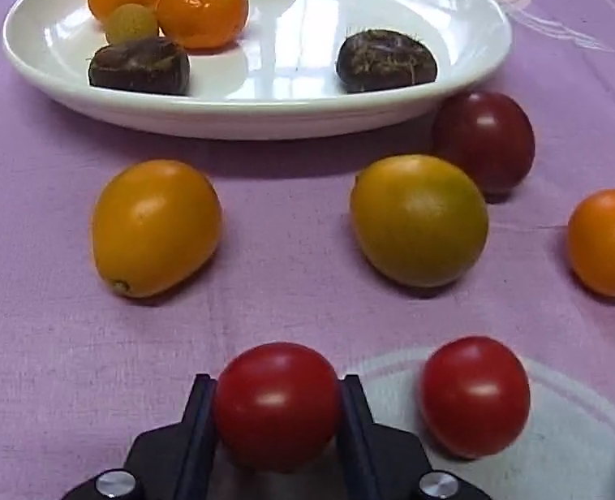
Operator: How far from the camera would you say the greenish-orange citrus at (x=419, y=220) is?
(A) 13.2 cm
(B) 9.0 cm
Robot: (A) 13.2 cm
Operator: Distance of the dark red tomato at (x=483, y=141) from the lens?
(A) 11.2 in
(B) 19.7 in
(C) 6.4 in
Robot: (C) 6.4 in
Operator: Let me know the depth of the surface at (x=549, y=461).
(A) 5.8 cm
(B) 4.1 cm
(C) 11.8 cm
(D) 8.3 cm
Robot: (C) 11.8 cm
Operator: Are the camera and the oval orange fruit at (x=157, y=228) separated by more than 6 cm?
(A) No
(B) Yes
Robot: (B) Yes
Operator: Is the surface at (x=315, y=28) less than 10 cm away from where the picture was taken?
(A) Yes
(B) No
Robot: (B) No
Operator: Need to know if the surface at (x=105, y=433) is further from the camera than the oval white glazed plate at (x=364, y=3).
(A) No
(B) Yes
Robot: (A) No
